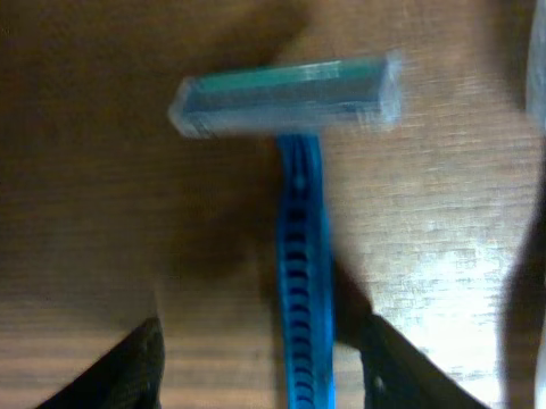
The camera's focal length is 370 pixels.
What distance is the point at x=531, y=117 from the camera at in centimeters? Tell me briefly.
Estimated at 8.1cm.
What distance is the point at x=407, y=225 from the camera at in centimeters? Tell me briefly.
Estimated at 9.4cm.
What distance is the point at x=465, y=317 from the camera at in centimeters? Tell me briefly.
Estimated at 10.2cm.
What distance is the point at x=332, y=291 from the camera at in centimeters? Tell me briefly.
Estimated at 9.9cm.
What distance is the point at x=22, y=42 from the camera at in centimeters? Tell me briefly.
Estimated at 8.2cm.
